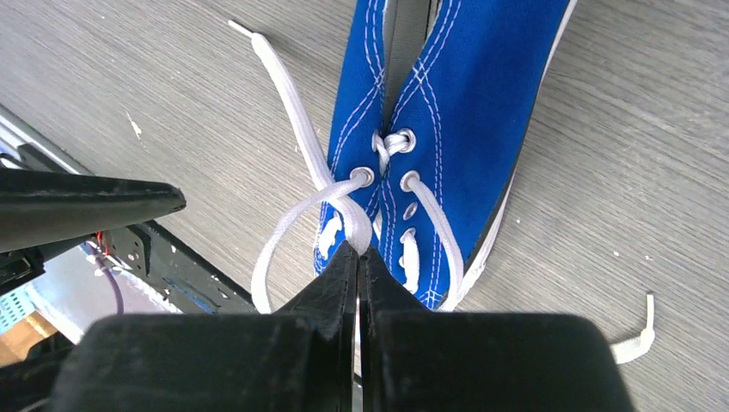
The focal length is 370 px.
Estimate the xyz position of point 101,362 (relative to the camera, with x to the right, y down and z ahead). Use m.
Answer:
(-0.023, 0.013, 0.031)

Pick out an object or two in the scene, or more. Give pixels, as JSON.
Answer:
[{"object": "white lace", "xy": [309, 144]}]

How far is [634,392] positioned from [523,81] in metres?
0.189

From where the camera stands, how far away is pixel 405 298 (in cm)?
8.8

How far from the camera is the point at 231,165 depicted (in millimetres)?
271

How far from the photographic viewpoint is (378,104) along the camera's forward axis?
13.0cm

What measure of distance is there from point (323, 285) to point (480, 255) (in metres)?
0.106

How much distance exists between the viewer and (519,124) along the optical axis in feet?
0.450

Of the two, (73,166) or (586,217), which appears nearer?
(586,217)

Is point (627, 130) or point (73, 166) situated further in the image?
point (73, 166)

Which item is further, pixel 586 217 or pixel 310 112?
pixel 310 112

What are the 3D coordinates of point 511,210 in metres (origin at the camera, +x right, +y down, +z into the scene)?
(0.073, 0.002, 0.186)

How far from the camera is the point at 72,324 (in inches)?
28.64

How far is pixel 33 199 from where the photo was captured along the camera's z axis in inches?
3.44

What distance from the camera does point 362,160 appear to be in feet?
0.469

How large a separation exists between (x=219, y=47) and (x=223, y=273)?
8.31 inches

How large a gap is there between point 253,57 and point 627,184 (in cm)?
20.2

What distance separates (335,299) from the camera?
0.087 m
